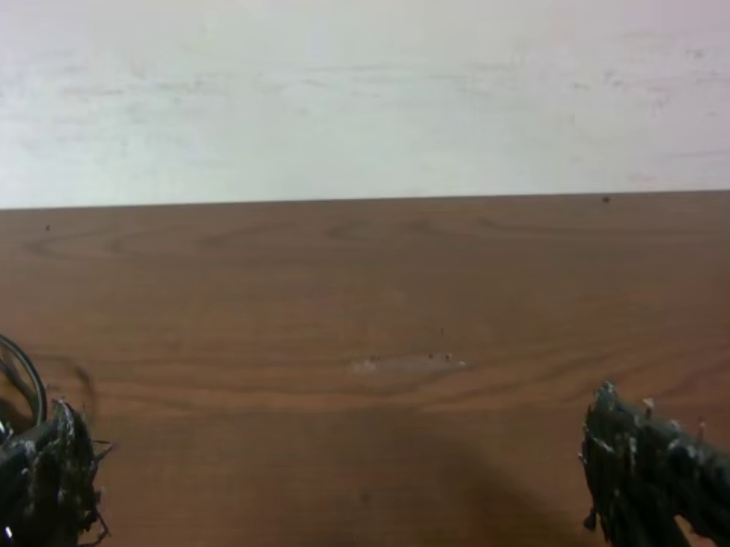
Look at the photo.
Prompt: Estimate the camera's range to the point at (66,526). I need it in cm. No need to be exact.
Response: Approx. 8 cm.

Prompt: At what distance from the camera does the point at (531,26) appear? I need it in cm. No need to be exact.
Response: Approx. 53 cm.

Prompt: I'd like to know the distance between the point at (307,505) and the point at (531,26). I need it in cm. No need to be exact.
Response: Approx. 51 cm.

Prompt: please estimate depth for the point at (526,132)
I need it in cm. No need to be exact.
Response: Approx. 58 cm.

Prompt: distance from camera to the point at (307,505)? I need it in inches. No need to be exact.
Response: Approx. 10 in.

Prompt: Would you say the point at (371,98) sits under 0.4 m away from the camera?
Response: Nope.

